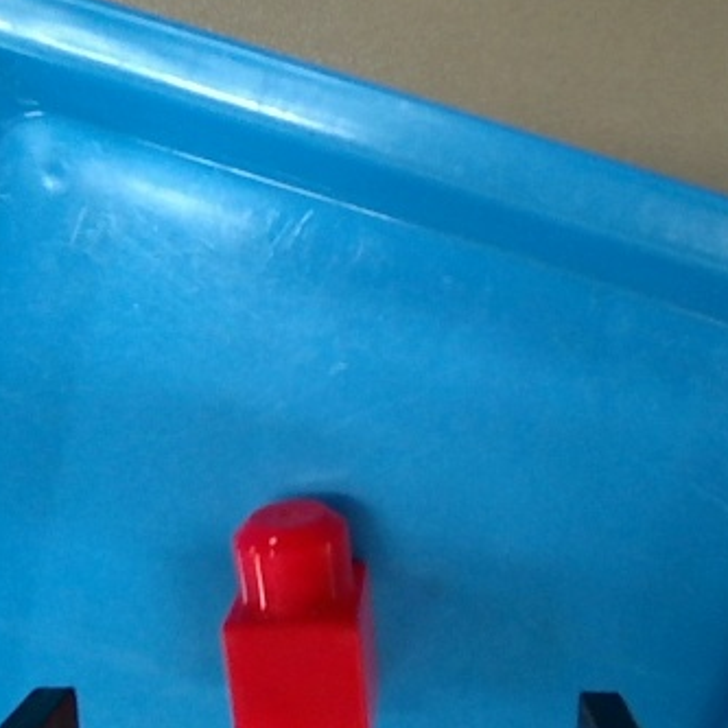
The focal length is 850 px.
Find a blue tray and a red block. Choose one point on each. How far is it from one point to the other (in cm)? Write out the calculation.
Blue tray: pixel (702, 455), depth ~ 19.9 cm
Red block: pixel (298, 630), depth ~ 18.2 cm
Gap across the image ~ 10.0 cm
Depth gap = 19.9 - 18.2 = 1.7 cm
Total distance = sqrt(gap across the image**2 + depth gap**2) = sqrt(10.0**2 + 1.7**2) = 10.1 cm
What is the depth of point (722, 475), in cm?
20.0
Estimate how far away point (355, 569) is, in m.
0.20
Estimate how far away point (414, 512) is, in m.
0.21
